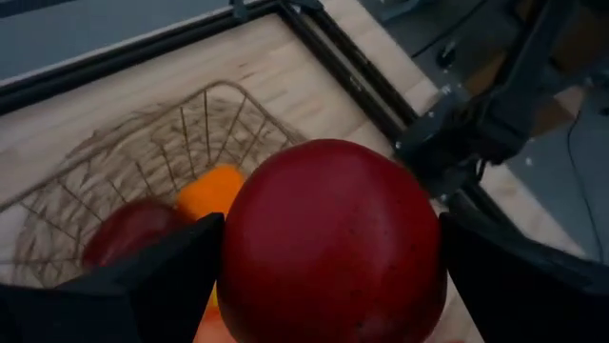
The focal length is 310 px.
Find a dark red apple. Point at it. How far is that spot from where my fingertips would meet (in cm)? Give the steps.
Where the fingertips would meet: pixel (335, 228), depth ≈ 11.0 cm
Dark red apple: pixel (333, 276), depth ≈ 7.7 cm
Forward = object depth − fingertip depth = 7.7 − 11.0 = -3.3 cm
Right of the fingertips ≈ -0.3 cm
Down from the fingertips ≈ 0.6 cm
Straight-line distance = √(forward² + right² + down²) = √((-3.3)² + (-0.3)² + 0.6²) = 3.4 cm
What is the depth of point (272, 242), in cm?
8.1
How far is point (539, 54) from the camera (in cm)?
39.9
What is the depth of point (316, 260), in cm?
7.8
